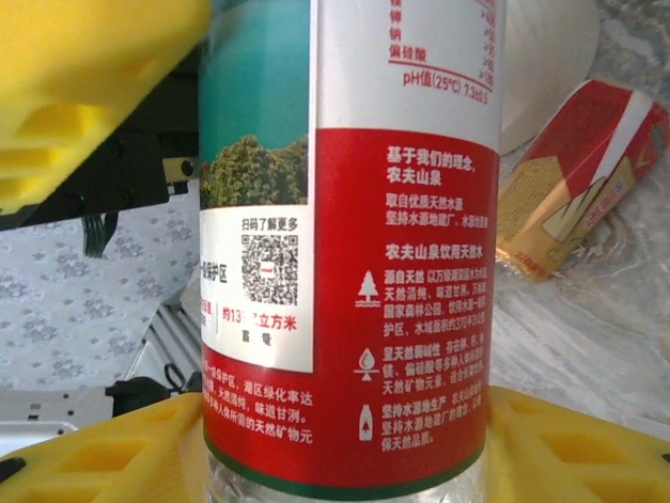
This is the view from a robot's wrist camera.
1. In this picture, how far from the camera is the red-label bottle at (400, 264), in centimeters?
6.1
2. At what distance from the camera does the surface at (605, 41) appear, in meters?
0.356
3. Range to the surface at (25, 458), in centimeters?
6.4
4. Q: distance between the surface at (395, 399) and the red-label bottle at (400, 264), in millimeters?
20
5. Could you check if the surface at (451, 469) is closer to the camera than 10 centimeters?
yes
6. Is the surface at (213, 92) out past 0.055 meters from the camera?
yes
